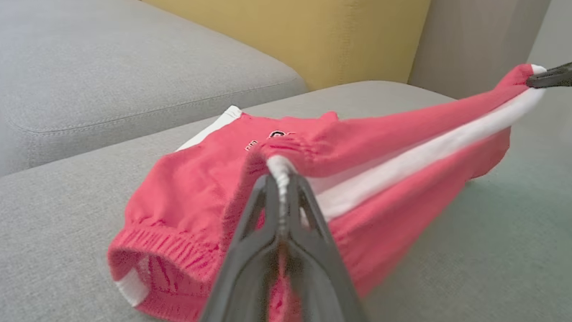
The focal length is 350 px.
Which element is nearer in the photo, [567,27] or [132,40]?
[132,40]

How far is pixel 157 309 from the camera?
19.8cm

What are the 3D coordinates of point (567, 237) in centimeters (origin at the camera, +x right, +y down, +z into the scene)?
(26.0, 7.1, 32.1)

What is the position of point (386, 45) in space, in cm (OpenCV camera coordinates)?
(22.6, -26.0, 79.4)

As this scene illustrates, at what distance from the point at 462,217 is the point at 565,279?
0.288 ft

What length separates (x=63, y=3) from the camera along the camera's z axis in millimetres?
1027

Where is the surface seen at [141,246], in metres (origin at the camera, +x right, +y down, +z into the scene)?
(-0.076, 0.045, 0.184)

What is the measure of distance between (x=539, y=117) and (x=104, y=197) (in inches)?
43.66

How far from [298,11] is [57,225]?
26.73 inches

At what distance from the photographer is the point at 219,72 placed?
26.11 inches

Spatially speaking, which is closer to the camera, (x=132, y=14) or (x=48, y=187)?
(x=48, y=187)

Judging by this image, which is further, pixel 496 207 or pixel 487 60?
pixel 487 60

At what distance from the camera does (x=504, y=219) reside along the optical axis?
324 mm

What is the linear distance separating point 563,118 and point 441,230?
90.1 cm

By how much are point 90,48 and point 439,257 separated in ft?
2.285

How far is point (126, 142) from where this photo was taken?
0.382m

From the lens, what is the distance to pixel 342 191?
0.148 meters

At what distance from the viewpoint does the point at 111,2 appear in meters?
1.112

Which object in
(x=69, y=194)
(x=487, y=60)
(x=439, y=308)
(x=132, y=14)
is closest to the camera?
(x=439, y=308)

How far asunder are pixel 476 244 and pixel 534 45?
0.928 metres

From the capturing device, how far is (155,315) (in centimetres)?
19.8

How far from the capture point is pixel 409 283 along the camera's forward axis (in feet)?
0.807

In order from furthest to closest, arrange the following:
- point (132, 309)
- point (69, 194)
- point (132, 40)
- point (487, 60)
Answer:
point (487, 60), point (132, 40), point (69, 194), point (132, 309)
